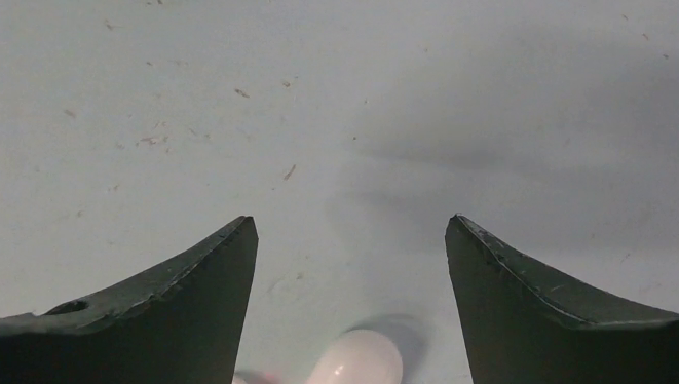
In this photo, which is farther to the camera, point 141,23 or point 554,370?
point 141,23

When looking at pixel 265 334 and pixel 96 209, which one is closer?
pixel 96 209

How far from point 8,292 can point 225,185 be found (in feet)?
0.319

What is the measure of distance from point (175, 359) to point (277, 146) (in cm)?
10.7

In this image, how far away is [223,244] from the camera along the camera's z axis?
0.113m

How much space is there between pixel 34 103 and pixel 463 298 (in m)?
0.161

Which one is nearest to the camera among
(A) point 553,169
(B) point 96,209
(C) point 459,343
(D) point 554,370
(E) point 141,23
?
(D) point 554,370

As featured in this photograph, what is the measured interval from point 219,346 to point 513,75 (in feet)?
0.505

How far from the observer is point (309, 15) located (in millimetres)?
163

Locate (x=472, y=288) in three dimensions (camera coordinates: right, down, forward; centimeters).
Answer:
(3.5, 2.5, 11.6)

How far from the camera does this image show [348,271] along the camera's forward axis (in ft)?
0.669

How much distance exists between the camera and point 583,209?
0.701ft

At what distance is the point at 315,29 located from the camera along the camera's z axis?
0.541 feet

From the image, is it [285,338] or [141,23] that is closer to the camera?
[141,23]

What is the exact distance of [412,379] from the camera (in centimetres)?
23.3

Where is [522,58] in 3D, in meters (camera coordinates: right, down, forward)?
(0.077, -0.057, 0.182)

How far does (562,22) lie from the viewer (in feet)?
0.587

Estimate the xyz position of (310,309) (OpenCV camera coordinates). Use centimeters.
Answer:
(-1.3, 5.4, 20.7)

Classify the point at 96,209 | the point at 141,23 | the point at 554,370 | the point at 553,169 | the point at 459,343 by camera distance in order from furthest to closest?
the point at 459,343
the point at 553,169
the point at 96,209
the point at 141,23
the point at 554,370

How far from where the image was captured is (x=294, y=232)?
0.632 ft

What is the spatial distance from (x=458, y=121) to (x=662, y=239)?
0.456ft

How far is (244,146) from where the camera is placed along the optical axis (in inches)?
6.94

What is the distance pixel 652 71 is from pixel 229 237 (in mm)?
200
